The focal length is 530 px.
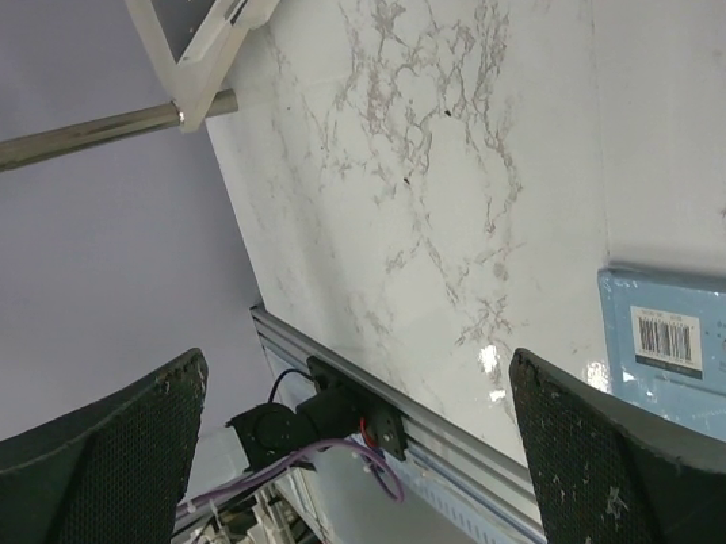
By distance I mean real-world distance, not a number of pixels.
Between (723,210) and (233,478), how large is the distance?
0.490 metres

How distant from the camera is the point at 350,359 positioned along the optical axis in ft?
2.019

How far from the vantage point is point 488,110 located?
0.304 meters

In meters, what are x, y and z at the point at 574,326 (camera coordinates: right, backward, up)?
(0.125, -0.310, -0.032)

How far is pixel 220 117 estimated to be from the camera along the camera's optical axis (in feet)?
2.172

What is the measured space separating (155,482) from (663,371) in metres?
0.242

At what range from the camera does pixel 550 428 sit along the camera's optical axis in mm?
115

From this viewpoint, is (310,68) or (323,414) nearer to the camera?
(310,68)

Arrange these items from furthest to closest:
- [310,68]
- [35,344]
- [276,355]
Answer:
[276,355]
[35,344]
[310,68]

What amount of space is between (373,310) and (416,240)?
12.8 cm

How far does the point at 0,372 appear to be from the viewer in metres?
0.703

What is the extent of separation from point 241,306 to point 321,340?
0.257 m

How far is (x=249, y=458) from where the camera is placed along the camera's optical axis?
1.800 ft

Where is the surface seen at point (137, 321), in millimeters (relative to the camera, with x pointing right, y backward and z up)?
(-338, -790, -74)

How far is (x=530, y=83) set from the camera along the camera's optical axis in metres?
0.273

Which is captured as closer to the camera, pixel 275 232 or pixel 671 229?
pixel 671 229

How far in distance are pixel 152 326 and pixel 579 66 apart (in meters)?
0.720

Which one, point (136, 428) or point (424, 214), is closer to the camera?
point (136, 428)

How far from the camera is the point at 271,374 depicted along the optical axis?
0.930 metres

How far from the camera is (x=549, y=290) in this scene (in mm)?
317

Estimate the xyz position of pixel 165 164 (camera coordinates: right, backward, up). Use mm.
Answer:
(-287, -774, 157)

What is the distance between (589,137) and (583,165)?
15 mm

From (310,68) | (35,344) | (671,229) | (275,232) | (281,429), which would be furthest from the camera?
(35,344)
